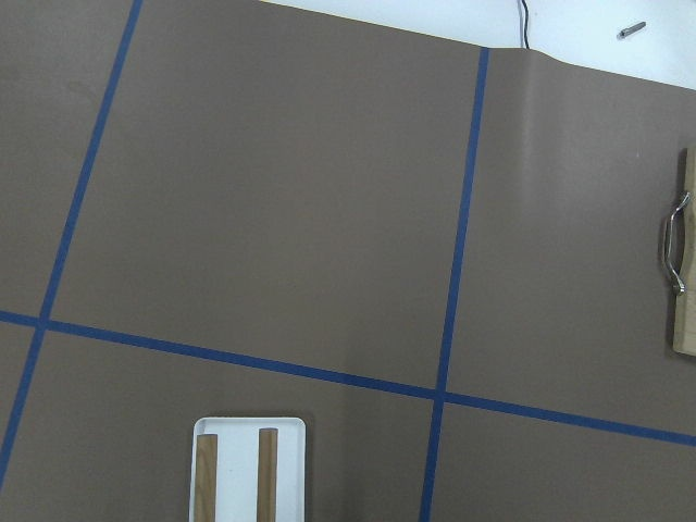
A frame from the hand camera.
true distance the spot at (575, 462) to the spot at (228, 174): 18.2 inches
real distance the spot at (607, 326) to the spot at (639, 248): 3.8 inches
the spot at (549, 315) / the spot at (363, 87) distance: 12.7 inches
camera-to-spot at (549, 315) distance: 21.0 inches
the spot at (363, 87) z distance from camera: 22.5 inches
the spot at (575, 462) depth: 19.9 inches
